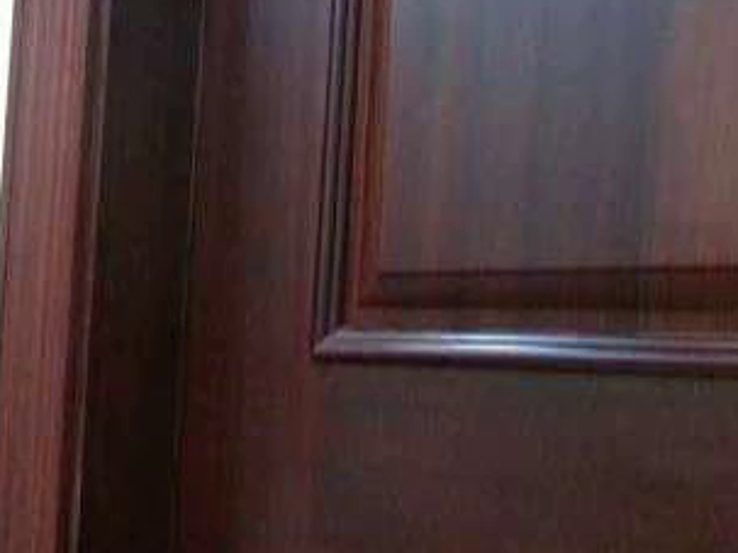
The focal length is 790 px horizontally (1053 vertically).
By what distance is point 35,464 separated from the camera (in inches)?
20.30

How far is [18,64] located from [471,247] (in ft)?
1.082

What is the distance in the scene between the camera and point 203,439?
60.3 centimetres

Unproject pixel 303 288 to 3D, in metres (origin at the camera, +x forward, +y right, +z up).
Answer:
(0.586, -0.050, -0.007)

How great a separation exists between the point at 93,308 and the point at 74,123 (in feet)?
0.311

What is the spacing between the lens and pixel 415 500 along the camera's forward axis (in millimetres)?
526

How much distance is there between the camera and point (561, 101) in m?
0.524

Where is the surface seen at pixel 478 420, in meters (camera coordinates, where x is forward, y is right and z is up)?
(0.516, 0.071, -0.071)

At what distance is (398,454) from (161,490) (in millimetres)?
191

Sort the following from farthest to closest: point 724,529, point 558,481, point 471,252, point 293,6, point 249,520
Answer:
1. point 293,6
2. point 249,520
3. point 471,252
4. point 558,481
5. point 724,529

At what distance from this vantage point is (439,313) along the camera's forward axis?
1.772 feet

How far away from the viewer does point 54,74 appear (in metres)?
0.550

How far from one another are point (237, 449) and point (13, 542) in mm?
166

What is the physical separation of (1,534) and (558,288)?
39.2 cm

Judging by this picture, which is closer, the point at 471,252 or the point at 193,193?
the point at 471,252

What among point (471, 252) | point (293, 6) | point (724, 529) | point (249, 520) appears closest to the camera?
point (724, 529)

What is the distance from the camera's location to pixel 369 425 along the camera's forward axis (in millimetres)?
548

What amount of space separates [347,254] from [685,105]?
0.230 meters

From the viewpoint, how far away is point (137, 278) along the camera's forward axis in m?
0.576

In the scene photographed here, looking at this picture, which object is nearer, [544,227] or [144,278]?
[544,227]

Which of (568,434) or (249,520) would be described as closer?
(568,434)

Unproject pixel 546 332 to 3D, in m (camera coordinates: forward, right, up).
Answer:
(0.507, 0.112, -0.027)

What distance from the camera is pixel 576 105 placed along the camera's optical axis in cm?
51.9
